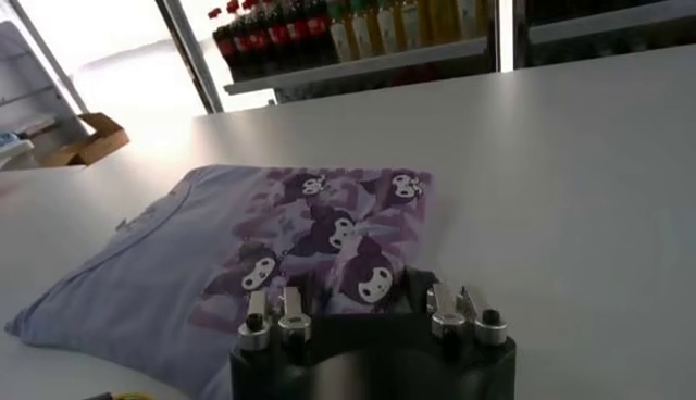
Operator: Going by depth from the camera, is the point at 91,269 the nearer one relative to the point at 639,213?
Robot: no
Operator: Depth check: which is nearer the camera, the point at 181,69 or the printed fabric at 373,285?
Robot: the printed fabric at 373,285
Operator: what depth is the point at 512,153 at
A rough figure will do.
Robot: 32 cm
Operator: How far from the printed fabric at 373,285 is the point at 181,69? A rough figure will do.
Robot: 233 cm
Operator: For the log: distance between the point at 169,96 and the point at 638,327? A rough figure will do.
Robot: 257 cm
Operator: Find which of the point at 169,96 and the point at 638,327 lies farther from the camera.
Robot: the point at 169,96
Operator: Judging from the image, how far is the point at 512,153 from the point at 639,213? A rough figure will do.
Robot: 11 cm
